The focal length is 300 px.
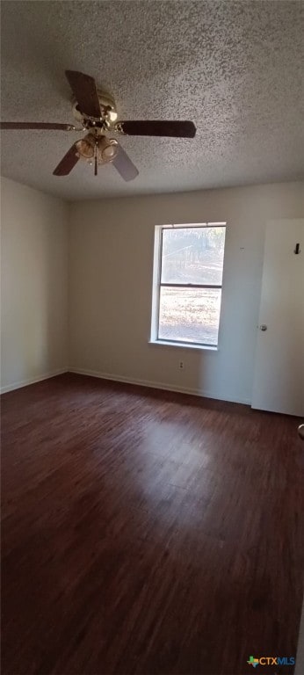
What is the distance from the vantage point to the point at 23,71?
1.77 meters

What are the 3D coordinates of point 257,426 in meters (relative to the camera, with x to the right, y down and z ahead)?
(1.11, 0.94, 3.20)

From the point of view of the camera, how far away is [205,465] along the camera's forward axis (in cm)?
244

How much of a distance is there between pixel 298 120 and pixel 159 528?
9.45 feet

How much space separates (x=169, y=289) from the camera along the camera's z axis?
4.25 m

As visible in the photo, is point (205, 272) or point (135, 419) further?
point (205, 272)

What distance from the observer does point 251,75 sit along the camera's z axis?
173cm

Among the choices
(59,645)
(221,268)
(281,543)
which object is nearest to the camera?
(59,645)

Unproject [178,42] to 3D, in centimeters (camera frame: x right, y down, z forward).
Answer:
(13, -147, 152)

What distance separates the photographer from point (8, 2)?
1.34 m

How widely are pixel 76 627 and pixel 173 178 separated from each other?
3.72 meters

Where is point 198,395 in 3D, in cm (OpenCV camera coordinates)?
(62, 77, 408)

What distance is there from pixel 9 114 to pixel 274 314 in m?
3.05

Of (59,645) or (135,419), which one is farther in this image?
(135,419)

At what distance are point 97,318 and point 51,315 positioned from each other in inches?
26.7

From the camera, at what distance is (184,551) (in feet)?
5.35

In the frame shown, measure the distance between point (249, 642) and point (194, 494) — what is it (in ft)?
2.92

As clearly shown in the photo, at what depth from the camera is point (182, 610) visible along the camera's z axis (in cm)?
133

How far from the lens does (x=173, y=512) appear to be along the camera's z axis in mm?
1910

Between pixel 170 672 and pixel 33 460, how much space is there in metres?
1.67

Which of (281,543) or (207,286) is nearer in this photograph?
(281,543)

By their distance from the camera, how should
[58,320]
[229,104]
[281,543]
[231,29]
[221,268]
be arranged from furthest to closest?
[58,320], [221,268], [229,104], [281,543], [231,29]

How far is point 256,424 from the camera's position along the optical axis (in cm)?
326
